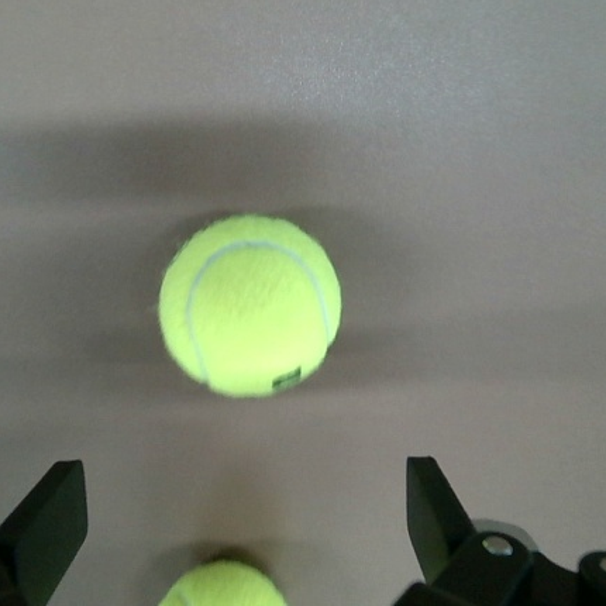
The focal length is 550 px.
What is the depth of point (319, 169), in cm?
22.3
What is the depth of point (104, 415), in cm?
25.3
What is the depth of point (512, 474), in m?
0.261
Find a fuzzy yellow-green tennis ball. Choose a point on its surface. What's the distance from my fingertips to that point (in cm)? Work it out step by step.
Where the fingertips would meet: pixel (246, 468), depth ≈ 16.4 cm
Fuzzy yellow-green tennis ball: pixel (248, 289), depth ≈ 18.3 cm
Forward = object depth - fingertip depth = 18.3 - 16.4 = 1.9 cm
Right of the fingertips ≈ -0.1 cm
Down from the fingertips ≈ -5.3 cm
Straight-line distance = √(forward² + right² + down²) = √(1.9² + (-0.1)² + (-5.3)²) = 5.6 cm
